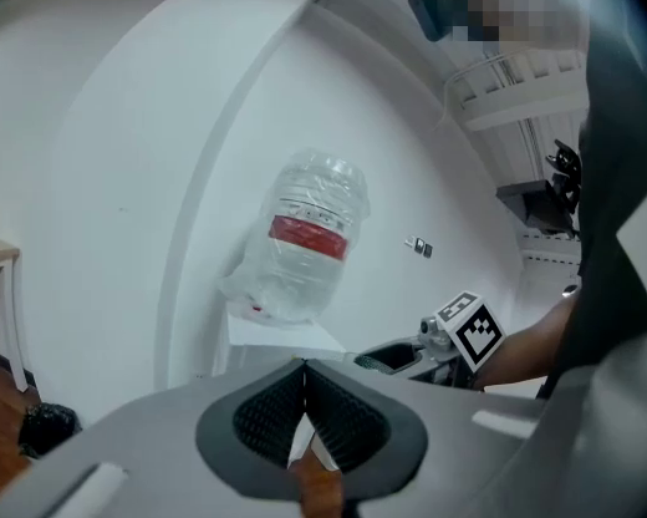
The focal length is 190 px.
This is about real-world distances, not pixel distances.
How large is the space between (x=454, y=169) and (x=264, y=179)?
2.02 m

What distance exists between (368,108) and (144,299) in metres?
1.60

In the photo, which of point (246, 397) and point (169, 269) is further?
point (169, 269)

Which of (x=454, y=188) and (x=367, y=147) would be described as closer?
(x=367, y=147)

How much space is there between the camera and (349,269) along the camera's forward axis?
1097 millimetres

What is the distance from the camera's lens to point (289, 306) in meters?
0.48

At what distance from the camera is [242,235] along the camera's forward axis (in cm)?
77.6

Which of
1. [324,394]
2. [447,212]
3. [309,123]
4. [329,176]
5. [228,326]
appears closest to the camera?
[324,394]

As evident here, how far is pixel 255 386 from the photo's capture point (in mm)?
68

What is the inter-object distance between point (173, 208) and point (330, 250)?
0.45m

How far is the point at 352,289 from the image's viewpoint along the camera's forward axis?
3.675 feet

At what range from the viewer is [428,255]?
5.069 feet

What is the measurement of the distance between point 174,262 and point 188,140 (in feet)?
1.26

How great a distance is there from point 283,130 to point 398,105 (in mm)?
1127

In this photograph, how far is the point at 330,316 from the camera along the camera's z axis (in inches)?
41.38

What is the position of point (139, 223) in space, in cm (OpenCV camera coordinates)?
(-48.4, -10.3, 36.3)

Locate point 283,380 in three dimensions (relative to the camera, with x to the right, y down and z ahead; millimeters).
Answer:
(-19, 58, 78)

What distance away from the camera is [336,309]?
1.07 m

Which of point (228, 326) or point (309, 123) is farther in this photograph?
point (309, 123)

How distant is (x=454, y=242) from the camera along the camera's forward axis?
1.79 metres

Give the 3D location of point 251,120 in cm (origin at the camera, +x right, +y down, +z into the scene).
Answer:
(-33.0, -68.1, 75.7)

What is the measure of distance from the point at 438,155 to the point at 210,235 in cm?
203.4

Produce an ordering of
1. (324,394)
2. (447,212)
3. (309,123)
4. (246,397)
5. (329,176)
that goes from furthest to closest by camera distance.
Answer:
(447,212), (309,123), (329,176), (324,394), (246,397)
